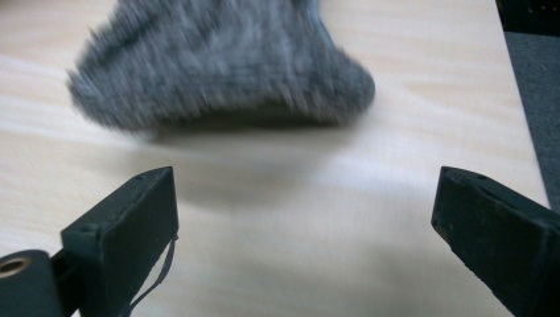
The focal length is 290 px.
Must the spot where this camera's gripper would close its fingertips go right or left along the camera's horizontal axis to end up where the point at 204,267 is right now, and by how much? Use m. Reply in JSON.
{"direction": "left", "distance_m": 0.038}

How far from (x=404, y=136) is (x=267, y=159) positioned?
6.7 centimetres

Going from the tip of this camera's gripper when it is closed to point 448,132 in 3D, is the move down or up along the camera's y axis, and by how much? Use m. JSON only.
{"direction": "up", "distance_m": 0.019}

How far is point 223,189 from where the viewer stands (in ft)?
0.42

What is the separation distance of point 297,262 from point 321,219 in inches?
0.78

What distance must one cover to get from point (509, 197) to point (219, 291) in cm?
9.6

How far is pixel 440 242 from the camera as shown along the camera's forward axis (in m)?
0.11

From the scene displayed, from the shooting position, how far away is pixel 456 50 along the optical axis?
16.4 cm

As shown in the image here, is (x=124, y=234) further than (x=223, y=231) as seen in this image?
No

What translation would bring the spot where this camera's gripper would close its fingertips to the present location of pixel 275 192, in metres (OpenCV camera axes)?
(-0.011, 0.008, 0.014)

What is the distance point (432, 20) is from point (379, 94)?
7.3cm

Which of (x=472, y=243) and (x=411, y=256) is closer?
(x=472, y=243)

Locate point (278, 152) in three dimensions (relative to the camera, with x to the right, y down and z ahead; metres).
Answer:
(-0.001, -0.003, 0.136)

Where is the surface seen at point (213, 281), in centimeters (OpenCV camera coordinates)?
(-2.5, 4.7, 10.9)

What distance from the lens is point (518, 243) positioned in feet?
0.20

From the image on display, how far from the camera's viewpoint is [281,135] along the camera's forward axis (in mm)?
140

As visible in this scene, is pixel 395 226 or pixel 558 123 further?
pixel 558 123

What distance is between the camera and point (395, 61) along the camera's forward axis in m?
0.16

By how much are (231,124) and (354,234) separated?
0.08 m

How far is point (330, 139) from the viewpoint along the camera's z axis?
0.14 metres

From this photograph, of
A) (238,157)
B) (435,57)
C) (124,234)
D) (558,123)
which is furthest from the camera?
(558,123)

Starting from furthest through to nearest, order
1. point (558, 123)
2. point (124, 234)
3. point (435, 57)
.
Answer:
point (558, 123)
point (435, 57)
point (124, 234)

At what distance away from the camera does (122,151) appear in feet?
0.45

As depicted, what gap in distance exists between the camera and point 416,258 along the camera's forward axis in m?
0.11

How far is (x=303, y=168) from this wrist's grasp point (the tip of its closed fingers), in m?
0.02

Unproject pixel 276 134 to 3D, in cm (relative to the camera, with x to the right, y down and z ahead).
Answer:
(-0.1, -1.2, 14.1)

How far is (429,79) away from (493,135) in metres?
0.04
